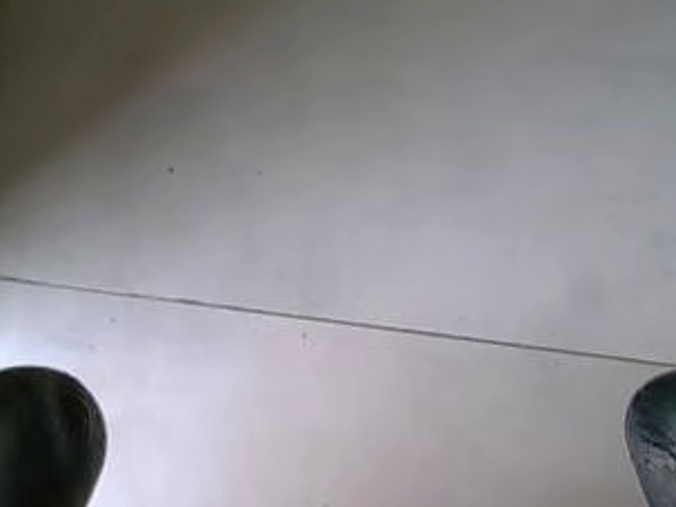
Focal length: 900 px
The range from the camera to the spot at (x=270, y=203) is 686 mm.
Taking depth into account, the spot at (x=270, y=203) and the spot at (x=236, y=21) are 159 mm apart.
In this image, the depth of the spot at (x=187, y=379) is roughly 651 mm.
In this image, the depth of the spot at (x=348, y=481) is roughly 642 mm.
